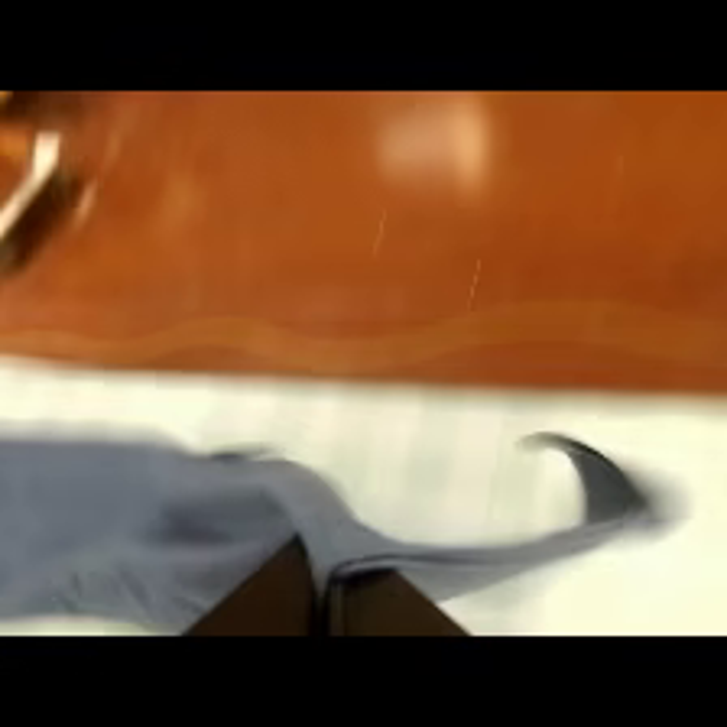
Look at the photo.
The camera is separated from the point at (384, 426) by 26.5 in.
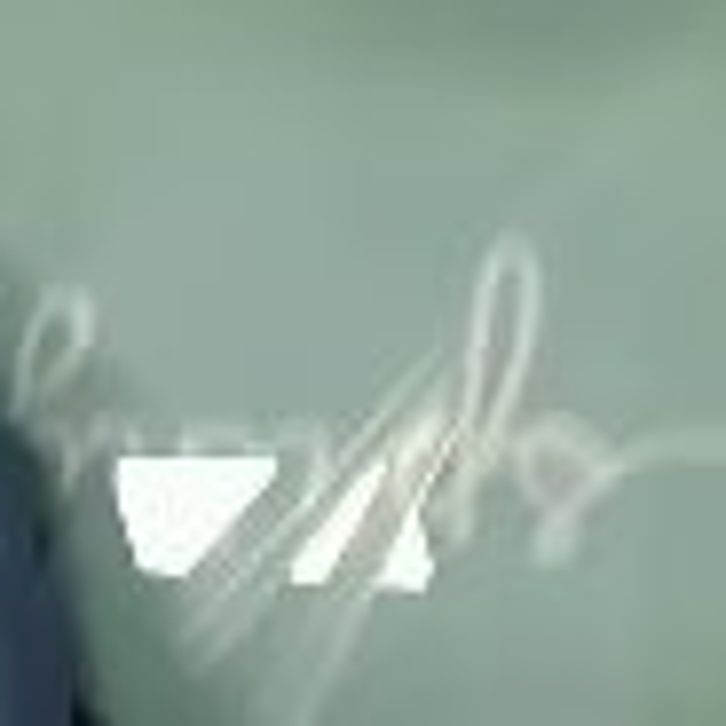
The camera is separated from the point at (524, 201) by 8.5 in.
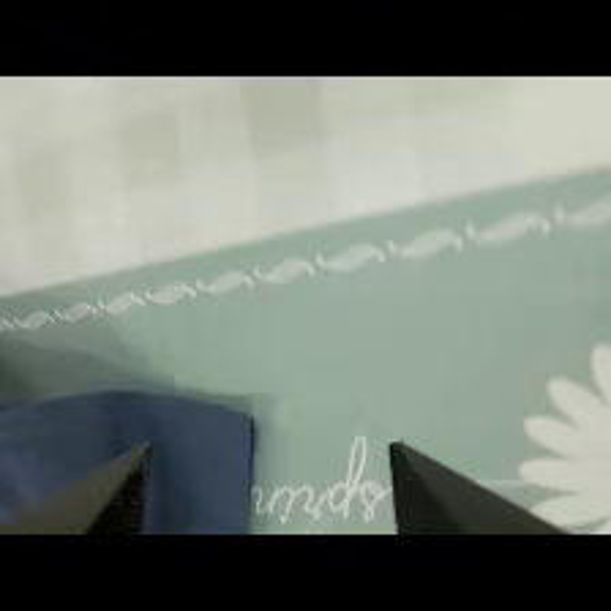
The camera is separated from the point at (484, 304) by 11.3 in.
